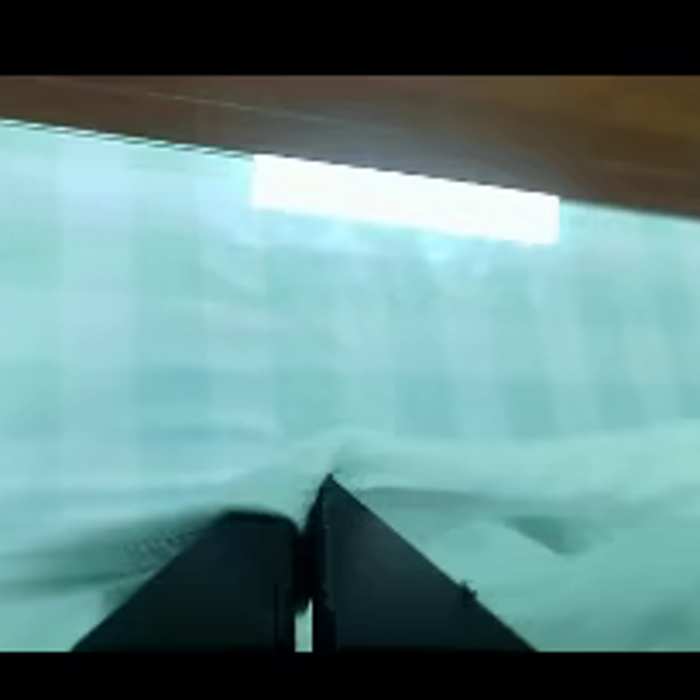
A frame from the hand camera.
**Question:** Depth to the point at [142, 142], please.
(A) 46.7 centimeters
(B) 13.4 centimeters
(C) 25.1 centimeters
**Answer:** (A)

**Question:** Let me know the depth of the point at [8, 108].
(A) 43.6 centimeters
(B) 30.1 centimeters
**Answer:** (A)

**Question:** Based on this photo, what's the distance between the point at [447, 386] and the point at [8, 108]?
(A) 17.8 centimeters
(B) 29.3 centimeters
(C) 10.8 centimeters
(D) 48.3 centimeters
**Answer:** (B)

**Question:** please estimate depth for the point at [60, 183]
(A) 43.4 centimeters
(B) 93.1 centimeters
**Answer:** (A)

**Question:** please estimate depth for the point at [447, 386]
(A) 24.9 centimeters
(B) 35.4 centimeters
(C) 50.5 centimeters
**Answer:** (C)

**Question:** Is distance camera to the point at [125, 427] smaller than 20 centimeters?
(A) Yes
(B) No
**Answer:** (B)

